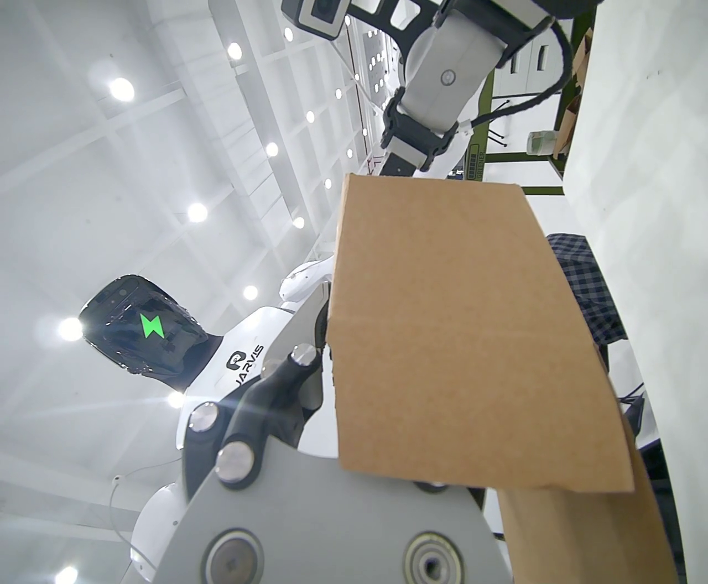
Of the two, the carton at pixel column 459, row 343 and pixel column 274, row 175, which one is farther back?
pixel column 274, row 175
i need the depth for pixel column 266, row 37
13.4 ft
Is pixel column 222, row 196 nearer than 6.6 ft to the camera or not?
no
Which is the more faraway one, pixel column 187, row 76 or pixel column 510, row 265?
pixel column 187, row 76
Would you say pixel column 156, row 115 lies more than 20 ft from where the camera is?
no
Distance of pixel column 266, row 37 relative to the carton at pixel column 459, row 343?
19.1 ft
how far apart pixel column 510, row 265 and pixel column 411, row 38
0.7 ft
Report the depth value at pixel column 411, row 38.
0.6 ft
